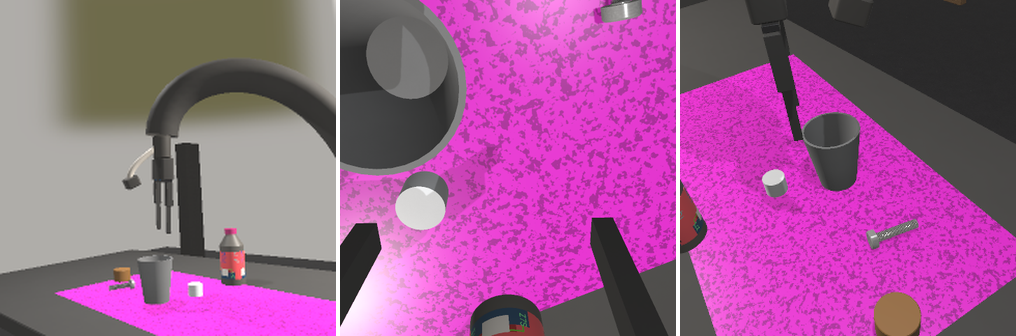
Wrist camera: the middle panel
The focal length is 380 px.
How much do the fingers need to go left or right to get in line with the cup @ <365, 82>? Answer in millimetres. From here, 76 millimetres left.
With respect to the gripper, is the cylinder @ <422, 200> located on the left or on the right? Left, judging by the image.
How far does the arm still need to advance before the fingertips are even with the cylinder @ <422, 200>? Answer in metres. 0.11 metres from the fingertips.
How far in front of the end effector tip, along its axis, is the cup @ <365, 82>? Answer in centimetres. I'd say 12 centimetres.
